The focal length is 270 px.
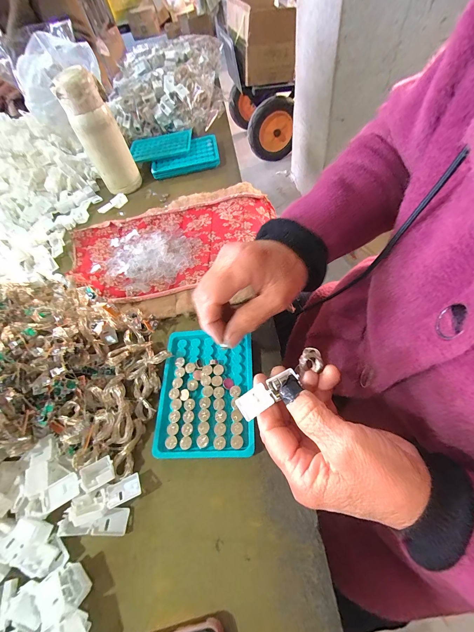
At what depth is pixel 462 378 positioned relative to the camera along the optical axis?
20.1cm

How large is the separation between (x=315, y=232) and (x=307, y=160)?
1.32 metres

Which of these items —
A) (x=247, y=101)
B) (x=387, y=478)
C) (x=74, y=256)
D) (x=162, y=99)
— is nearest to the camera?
(x=387, y=478)

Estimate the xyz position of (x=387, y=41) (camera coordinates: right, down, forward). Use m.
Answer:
(0.483, -0.882, 0.873)

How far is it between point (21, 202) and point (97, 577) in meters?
0.58

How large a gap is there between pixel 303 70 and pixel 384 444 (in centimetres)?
144.3

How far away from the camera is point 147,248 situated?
40.9 centimetres

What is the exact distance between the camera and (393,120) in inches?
10.94

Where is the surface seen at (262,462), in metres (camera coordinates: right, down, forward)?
(0.024, 0.134, 0.248)

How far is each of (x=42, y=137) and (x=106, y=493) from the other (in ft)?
2.15

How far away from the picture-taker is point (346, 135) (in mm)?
1077

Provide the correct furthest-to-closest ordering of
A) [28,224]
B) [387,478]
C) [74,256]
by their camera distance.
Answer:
[28,224]
[74,256]
[387,478]

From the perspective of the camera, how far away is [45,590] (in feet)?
0.66

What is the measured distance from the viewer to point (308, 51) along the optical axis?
103.7 cm

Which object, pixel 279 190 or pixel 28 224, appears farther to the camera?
pixel 279 190

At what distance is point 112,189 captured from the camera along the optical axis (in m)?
0.52

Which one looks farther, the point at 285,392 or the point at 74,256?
the point at 74,256

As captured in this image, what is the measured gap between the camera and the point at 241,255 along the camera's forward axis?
0.22 m

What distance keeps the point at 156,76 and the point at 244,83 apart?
1.19 metres

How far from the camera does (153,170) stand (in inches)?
20.64

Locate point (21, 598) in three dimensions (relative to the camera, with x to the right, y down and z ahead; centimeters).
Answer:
(-15.9, 20.7, 20.0)

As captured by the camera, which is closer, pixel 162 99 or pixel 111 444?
pixel 111 444

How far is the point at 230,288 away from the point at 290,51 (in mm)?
1857
